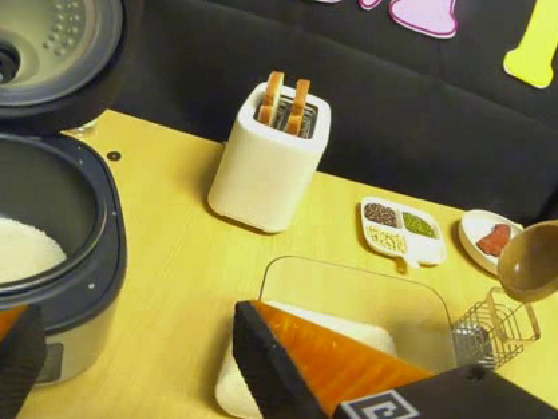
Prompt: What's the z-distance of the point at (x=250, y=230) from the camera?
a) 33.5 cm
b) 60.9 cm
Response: b

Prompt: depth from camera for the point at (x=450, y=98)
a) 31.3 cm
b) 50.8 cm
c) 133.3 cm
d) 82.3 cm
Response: d

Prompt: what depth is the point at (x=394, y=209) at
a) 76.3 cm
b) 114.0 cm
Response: a

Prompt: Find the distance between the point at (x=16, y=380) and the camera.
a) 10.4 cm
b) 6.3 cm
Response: a

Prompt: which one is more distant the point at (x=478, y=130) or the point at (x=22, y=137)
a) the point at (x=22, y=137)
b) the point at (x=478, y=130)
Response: b

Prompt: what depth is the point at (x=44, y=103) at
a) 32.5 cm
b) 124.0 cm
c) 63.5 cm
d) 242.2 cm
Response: a

